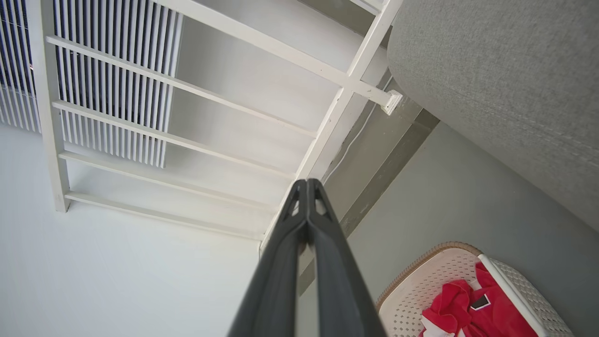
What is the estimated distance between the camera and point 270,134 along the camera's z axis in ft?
3.38

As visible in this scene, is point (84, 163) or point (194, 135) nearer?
point (84, 163)

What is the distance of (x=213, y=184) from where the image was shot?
115.7 cm

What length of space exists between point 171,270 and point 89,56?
2.688 feet

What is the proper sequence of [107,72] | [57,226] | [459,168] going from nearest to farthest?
1. [459,168]
2. [107,72]
3. [57,226]

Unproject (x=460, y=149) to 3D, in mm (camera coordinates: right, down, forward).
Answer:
(393, -45, 547)

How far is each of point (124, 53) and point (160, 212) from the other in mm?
613

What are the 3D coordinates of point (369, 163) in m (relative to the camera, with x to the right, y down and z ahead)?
(0.239, -0.014, 0.764)

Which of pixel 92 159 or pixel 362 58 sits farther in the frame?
pixel 92 159

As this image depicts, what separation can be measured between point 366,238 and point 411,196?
222 millimetres

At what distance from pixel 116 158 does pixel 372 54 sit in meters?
0.98

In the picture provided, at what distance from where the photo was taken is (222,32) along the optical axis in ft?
2.64

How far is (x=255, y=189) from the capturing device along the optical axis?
1.20 metres

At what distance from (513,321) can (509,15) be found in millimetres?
395

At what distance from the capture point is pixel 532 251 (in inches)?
14.22

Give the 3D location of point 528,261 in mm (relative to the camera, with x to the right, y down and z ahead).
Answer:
(383, 156, 361)

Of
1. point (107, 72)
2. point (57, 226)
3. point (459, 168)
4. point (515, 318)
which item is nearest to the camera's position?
point (515, 318)

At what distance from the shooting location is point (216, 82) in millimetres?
897

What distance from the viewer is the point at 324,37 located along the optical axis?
836 millimetres

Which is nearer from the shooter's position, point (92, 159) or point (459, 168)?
point (459, 168)

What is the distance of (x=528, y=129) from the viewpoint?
159 mm

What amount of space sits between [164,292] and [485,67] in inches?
46.85

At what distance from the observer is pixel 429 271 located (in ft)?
1.33
